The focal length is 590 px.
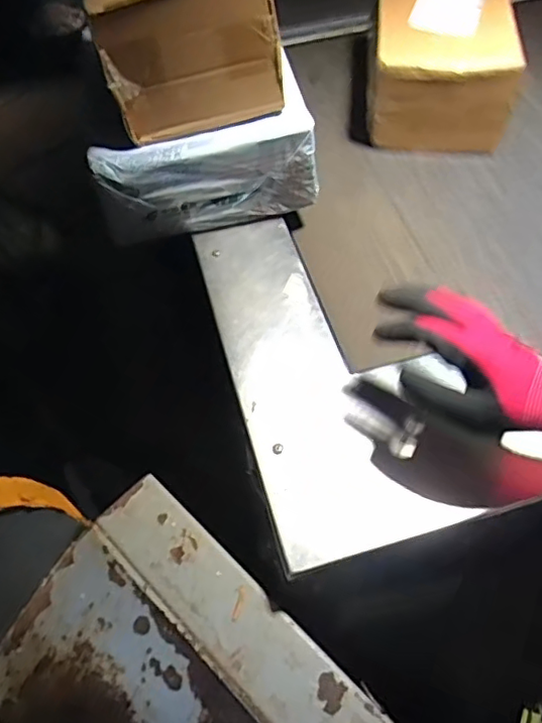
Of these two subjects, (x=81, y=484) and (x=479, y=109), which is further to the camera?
(x=81, y=484)

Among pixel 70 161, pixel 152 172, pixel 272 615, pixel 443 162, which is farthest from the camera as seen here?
pixel 70 161

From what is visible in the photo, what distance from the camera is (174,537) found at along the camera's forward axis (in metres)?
0.533

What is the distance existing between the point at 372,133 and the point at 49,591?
2.102 feet

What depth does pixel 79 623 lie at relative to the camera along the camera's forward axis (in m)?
0.526

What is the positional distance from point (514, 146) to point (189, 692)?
28.33 inches

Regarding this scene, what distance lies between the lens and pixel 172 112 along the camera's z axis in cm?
56.2

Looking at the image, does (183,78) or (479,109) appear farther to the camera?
(479,109)

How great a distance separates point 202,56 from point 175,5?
51 millimetres

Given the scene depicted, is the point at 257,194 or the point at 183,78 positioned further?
the point at 257,194

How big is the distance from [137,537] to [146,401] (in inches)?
45.16

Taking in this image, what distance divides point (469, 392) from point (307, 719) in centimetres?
27.1

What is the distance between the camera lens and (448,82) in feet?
2.202

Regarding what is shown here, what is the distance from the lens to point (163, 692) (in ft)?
1.598

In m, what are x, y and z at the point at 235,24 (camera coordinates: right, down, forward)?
(-0.031, -0.297, 0.507)

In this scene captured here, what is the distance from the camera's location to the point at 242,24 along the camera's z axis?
507 mm

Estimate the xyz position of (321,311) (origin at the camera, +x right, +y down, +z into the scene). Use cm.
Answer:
(5.3, -5.3, 61.9)

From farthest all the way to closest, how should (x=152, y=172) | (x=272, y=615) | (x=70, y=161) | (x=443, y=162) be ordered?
(x=70, y=161) > (x=443, y=162) > (x=152, y=172) > (x=272, y=615)

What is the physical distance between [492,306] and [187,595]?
423mm

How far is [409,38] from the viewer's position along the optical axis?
0.719m

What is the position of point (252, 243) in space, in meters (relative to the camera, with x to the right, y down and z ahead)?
(-0.020, -0.131, 0.651)

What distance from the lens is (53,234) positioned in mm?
1300

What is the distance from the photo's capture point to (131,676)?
0.500 meters
